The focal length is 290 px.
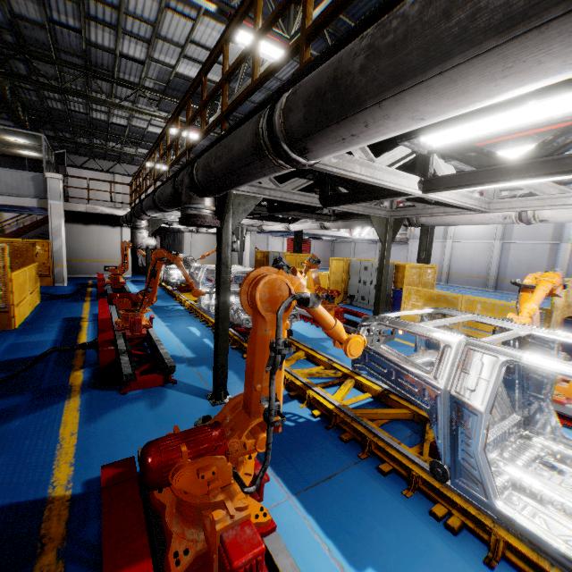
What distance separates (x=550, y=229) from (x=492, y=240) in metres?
3.71

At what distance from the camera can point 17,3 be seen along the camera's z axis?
27.3 ft

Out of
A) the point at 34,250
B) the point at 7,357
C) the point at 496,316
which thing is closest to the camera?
the point at 7,357

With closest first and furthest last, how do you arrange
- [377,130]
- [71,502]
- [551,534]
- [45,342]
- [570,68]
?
[570,68]
[377,130]
[551,534]
[71,502]
[45,342]

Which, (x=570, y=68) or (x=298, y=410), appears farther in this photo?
(x=298, y=410)

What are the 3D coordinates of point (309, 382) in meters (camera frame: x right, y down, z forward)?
(0.43, 1.74, 5.17)

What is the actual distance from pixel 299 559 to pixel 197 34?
12.7 m

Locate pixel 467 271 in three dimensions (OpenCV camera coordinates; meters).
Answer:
(16.08, -1.30, 25.28)

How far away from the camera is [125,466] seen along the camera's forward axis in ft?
8.21

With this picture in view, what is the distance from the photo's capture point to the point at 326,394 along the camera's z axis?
4758 mm

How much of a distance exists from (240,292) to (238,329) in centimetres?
591

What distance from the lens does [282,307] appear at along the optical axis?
77.0 inches

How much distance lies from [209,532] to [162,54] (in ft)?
44.6

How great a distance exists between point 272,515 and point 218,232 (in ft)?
11.7

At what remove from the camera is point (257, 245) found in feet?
110

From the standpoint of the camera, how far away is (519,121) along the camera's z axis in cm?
259

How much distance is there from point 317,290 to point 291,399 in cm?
496

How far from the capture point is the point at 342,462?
140 inches

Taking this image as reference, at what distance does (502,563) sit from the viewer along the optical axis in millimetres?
2484

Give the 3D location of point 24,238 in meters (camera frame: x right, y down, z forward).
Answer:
(-20.48, -3.75, 22.41)

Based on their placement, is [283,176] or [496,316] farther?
[496,316]

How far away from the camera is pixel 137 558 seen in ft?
5.92

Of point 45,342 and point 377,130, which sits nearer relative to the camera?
point 377,130
